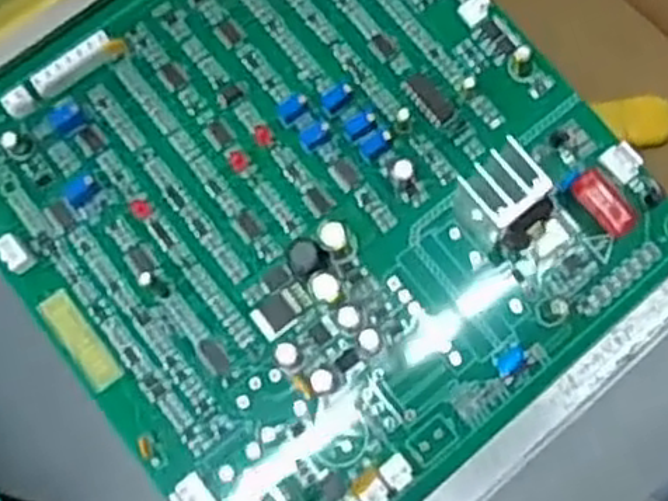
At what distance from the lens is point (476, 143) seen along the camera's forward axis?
0.981ft

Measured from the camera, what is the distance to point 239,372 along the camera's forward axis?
0.962ft

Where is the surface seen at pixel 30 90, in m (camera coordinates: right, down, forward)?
(-0.097, -0.052, 0.310)

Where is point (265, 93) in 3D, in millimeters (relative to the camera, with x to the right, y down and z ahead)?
(-22, -52, 307)

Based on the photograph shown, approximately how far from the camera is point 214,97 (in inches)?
12.15

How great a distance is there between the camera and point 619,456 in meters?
0.27

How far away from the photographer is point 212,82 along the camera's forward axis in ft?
1.01

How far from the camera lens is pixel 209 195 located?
303mm

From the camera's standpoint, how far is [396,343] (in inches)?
11.42

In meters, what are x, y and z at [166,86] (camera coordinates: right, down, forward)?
(-0.055, -0.054, 0.311)

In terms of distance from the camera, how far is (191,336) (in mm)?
296

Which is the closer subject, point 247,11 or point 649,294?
point 649,294

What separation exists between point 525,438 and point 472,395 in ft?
0.07

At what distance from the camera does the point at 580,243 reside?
290 millimetres

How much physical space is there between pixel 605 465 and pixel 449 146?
10.9 centimetres

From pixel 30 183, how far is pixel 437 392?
145mm

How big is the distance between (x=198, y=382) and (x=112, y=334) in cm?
3.0

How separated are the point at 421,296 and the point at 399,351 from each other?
18mm
